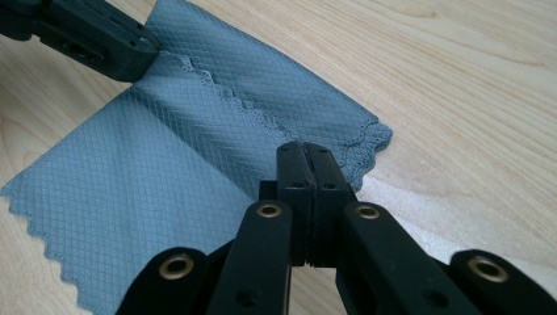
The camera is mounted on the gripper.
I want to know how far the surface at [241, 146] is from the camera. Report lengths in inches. 4.8 inches
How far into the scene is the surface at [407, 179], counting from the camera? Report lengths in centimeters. 13.2 centimeters
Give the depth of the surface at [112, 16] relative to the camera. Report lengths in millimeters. 120 millimeters
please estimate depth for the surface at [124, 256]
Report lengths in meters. 0.110 meters
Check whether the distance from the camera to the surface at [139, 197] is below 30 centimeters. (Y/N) Y
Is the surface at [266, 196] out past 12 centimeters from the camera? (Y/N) N
